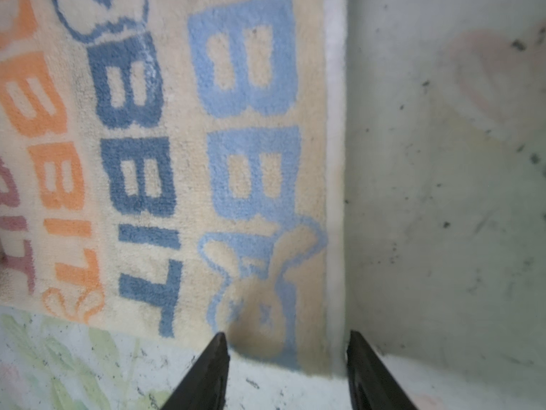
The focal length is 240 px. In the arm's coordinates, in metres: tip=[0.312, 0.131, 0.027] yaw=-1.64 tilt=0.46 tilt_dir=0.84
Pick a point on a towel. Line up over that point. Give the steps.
Towel: pixel (147, 109)
Where the gripper would land: (295, 325)
Offset right in the image ≈ -0.056 m
Offset up in the image ≈ 0.085 m
Image right, in the arm's axes = (cos(yaw), sin(yaw)) = (cos(-1.64), sin(-1.64)) = (-0.069, -0.998)
Image up, in the arm's axes = (-sin(yaw), cos(yaw)) = (0.998, -0.069)
Move = offset right × image right + offset up × image up = -0.056 × (-0.069, -0.998) + 0.085 × (0.998, -0.069) = (0.089, 0.050) m
Goal = tip + move = (0.312, 0.131) + (0.089, 0.050) = (0.401, 0.181) m
Distance to move = √(0.089² + 0.050²) = 0.102 m
Lined up already (within 0.02 m)? 0.102 ≥ 0.02, so no
